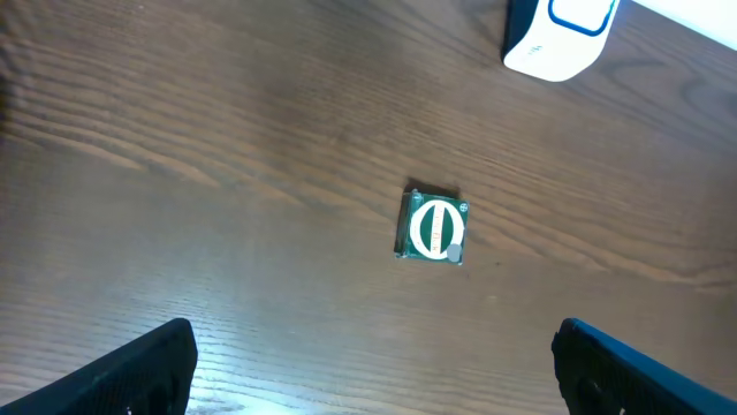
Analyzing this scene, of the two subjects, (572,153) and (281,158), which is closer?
(281,158)

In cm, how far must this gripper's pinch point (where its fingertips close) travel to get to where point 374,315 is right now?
27.7

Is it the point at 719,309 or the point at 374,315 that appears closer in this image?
the point at 374,315

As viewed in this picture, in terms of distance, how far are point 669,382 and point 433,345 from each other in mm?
335

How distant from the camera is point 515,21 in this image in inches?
15.86

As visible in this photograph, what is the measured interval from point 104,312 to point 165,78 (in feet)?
0.662

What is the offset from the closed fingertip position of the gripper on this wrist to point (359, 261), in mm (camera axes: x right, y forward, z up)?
(-11, 266, -17)

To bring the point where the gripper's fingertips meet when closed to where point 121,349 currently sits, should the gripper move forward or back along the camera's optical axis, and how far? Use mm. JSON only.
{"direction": "back", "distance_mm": 17}

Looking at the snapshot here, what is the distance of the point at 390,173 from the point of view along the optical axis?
37.5 cm

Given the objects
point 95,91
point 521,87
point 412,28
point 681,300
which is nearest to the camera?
point 95,91

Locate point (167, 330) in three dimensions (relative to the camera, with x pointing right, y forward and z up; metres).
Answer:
(-0.048, 0.088, -0.029)

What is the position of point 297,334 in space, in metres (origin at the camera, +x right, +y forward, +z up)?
(-0.068, 0.342, -0.116)

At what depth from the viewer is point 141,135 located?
315 millimetres

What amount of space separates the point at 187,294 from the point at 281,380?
0.114 meters

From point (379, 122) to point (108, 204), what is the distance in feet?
0.816

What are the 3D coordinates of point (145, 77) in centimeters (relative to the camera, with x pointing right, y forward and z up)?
(-19.4, 31.8, 11.2)

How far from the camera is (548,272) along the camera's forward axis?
42.2 centimetres

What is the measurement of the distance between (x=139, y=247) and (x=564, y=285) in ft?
1.427

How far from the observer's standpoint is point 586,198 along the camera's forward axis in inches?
17.39

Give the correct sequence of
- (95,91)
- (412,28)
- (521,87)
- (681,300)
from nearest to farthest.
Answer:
(95,91), (412,28), (521,87), (681,300)

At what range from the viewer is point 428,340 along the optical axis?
1.238 feet

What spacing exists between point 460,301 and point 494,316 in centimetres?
4.5

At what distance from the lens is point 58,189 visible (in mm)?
296

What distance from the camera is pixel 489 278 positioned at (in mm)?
400

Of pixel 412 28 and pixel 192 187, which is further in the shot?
pixel 412 28

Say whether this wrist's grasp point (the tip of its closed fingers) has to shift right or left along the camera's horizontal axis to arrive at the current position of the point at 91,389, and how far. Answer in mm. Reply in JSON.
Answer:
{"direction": "left", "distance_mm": 49}

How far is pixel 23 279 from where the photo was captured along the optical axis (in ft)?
0.941
